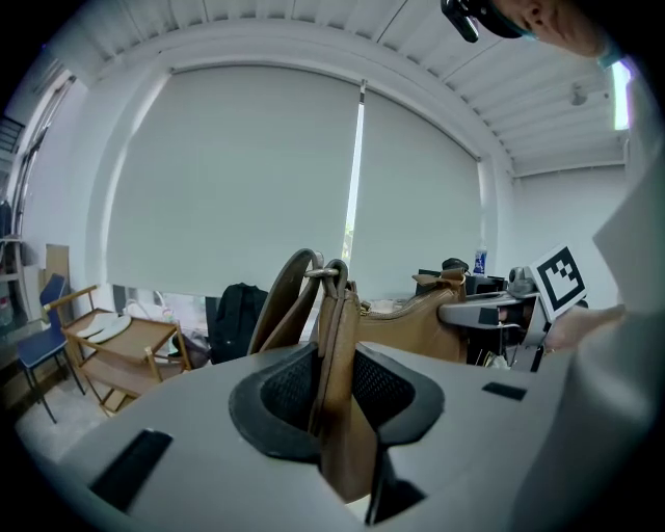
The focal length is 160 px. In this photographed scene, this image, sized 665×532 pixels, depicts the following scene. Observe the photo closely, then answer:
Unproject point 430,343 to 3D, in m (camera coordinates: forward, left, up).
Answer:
(0.166, -0.122, -0.099)

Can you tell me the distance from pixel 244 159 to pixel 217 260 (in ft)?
2.047

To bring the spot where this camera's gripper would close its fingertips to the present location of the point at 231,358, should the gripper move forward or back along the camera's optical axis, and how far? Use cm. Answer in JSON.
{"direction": "forward", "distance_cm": 56.2}

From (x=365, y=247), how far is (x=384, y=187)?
0.475 metres

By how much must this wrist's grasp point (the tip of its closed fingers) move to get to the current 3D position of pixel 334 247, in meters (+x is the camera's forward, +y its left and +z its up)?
(0.889, 0.004, 0.162)

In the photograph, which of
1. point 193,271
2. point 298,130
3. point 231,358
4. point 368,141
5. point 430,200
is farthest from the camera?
point 430,200

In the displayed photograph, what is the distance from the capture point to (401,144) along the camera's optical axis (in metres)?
1.057

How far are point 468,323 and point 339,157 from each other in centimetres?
113.2

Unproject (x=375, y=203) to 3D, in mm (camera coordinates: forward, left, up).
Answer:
(1030, -293, 429)

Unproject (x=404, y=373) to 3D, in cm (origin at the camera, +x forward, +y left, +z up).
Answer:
(6.3, -3.5, -5.3)

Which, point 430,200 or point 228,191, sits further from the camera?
point 430,200

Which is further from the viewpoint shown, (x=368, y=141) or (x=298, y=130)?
(x=368, y=141)

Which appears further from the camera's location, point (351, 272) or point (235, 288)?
point (351, 272)

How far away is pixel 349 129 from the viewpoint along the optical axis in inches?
36.81

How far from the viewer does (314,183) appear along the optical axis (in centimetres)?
91.5

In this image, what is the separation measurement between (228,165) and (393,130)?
1.278 m

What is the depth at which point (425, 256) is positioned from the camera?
1.204 metres

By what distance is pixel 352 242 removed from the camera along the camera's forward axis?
3.310 ft

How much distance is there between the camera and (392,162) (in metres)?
1.044

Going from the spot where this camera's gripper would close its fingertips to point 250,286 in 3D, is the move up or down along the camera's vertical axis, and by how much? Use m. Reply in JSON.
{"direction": "down", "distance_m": 0.066}

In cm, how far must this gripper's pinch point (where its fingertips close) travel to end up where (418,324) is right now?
11.3

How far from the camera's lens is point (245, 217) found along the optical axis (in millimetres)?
815

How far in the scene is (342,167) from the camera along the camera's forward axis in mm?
956

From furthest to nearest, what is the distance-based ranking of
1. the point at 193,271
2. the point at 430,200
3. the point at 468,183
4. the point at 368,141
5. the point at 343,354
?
1. the point at 468,183
2. the point at 430,200
3. the point at 368,141
4. the point at 193,271
5. the point at 343,354

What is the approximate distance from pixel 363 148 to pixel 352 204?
0.449m

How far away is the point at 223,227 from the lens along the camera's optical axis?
781 millimetres

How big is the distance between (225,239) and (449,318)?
1.008 m
